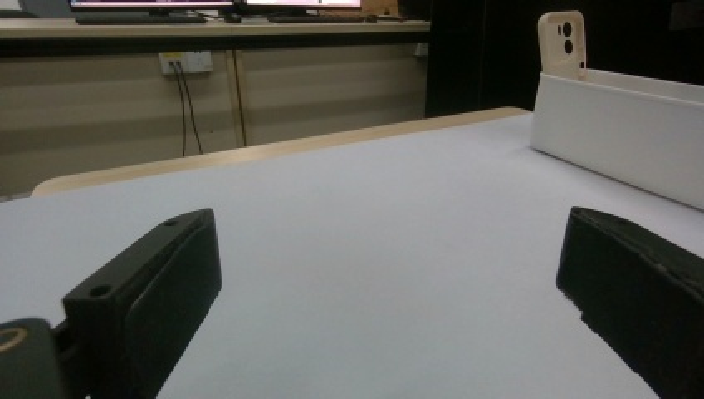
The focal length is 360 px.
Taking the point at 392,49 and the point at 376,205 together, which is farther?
the point at 392,49

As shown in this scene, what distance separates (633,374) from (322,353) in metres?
0.164

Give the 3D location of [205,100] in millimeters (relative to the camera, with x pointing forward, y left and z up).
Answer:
(1357, 552, 373)

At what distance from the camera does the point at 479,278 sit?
0.818ft

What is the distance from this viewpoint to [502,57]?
1.359 metres

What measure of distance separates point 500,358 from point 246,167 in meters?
0.307

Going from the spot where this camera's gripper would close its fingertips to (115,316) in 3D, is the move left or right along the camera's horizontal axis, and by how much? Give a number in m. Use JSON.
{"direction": "left", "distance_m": 0.048}

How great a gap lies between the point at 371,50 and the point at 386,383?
1.659m

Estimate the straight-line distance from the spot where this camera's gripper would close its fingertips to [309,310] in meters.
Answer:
0.129

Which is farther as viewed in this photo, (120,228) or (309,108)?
(309,108)

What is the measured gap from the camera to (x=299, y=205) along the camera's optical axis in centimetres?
33.0

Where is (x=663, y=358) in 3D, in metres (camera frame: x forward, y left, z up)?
(0.066, -0.058, -0.029)

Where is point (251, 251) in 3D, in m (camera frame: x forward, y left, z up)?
(0.268, 0.074, -0.039)

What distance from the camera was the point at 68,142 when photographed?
119.4cm

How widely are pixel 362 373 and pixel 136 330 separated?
14.7 centimetres

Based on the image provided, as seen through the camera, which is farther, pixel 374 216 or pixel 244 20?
pixel 244 20

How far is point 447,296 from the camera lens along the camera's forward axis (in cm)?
23.2

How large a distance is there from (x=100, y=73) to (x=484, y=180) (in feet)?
4.229

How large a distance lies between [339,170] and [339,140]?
148mm

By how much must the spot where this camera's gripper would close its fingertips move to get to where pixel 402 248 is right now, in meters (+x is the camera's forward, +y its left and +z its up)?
(0.165, -0.029, -0.031)

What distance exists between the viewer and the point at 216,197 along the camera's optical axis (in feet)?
1.104

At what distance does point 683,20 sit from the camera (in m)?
0.334

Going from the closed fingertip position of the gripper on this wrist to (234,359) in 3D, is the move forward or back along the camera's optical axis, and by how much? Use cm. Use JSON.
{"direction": "forward", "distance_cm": 7.6}

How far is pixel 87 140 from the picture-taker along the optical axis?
1219mm

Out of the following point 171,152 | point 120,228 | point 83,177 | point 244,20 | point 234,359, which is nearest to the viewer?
point 234,359

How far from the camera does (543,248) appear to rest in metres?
0.281

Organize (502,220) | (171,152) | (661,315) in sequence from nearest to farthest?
(661,315) → (502,220) → (171,152)
